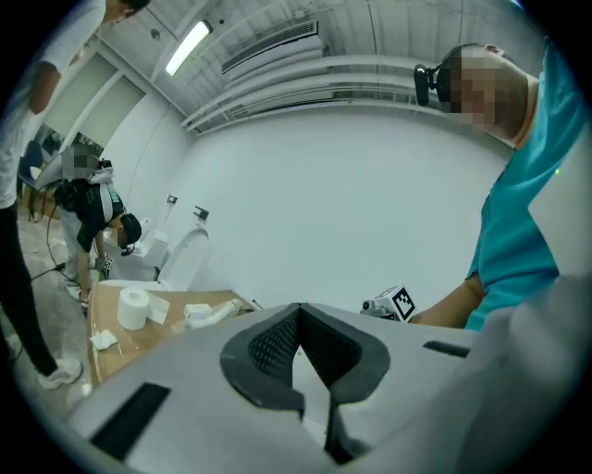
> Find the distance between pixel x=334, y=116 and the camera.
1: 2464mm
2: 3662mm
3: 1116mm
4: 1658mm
3: 1116mm
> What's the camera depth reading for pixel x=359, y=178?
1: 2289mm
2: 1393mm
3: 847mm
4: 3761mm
3: 847mm
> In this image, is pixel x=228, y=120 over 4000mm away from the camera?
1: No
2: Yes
1: No
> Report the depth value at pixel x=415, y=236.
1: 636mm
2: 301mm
1: 636mm
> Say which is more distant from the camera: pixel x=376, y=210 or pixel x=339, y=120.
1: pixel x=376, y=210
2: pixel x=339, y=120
2: pixel x=339, y=120
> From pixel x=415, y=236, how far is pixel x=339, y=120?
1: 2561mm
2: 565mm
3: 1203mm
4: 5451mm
3: 1203mm
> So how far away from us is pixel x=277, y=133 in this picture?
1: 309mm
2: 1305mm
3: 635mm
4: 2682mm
2: 1305mm
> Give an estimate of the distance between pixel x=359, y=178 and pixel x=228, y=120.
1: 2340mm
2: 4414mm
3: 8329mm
1: 2340mm
